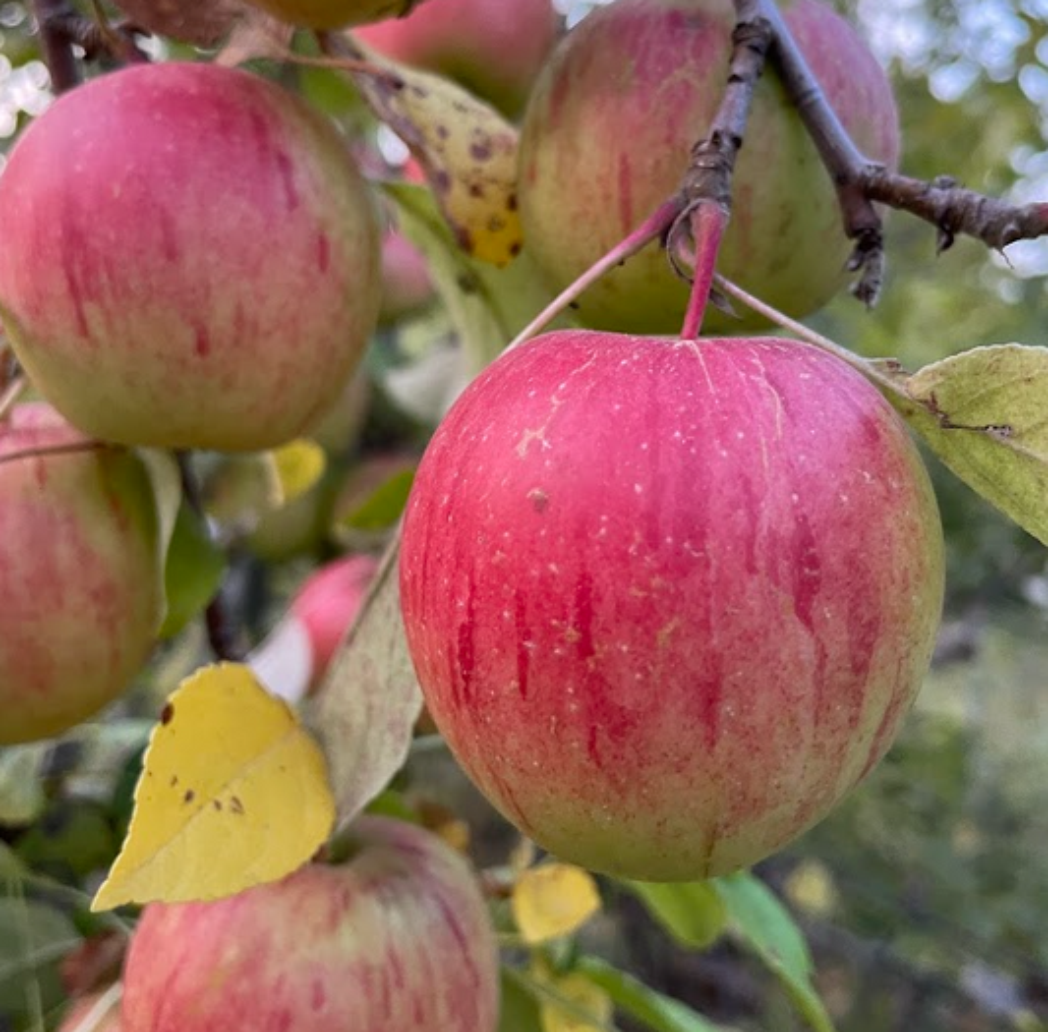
Query: Which is farther out, the ripe red apple near 669,594 or the green leaf near 368,698? Use a full sentence.
Result: Of the ripe red apple near 669,594 and the green leaf near 368,698, the one with the larger depth is the green leaf.
Query: At what distance from the camera does the dried leaf near 221,795 appear? A rough figure will do. Use a full sentence.
Result: Relative to the camera, the dried leaf near 221,795 sits at a depth of 300 millimetres.
Query: Work out how far the dried leaf near 221,795 is from the green leaf near 368,698. A rough figure will do. Use a full sentence.
Result: distance from the dried leaf near 221,795 to the green leaf near 368,698 is roughly 31 millimetres
